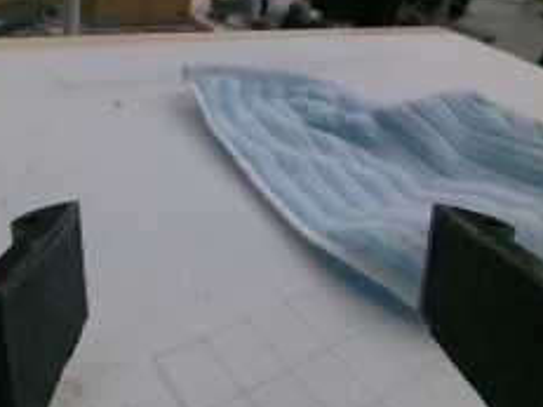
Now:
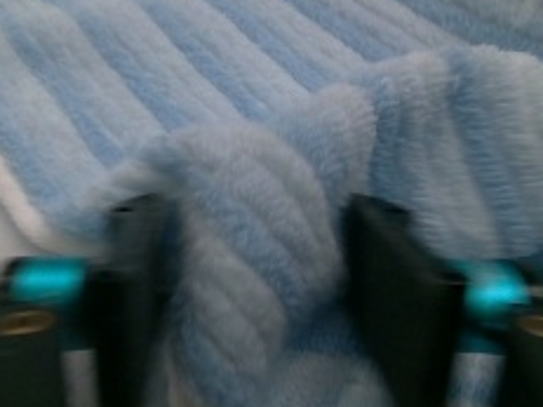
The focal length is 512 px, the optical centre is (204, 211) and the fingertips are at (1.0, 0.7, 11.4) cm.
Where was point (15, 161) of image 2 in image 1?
[286, 201]
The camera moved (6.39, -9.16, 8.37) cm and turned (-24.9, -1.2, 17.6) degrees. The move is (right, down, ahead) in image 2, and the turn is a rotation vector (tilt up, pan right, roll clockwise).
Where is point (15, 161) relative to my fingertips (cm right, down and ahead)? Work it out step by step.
Same point in image 1: (286, 201)
Lens distortion: small
Without the rotation = (286, 201) rotated by (24.9, 1.2, -17.6) degrees = (263, -67)
Shift in x = 263 - 15 = 248 px
Pixels from centre = 263 - 204 = 59 px
Depth = (focal length × move right - pixels from centre × move ahead) / shift = (512 × 6.39 - 59 × 8.37) / 248 = (3271.68 - 493.83) / 248 = 2777.85 / 248 = 11.2 cm
Right of the camera = (x - centre x) × depth / focal length = (15 - 204) × 11.2 / 512 = -4.1 cm
Down from the camera = (y - centre y) × depth / focal length = (161 - 211) × 11.2 / 512 = -1.1 cm
From the fingertips = (right, down, depth) - fingertips = (-4.1, -1.1, 11.2) - (1.0, 0.7, 11.4) = (-5.1, -1.8, -0.2) cm
Would closing now pinch that exact spot? no
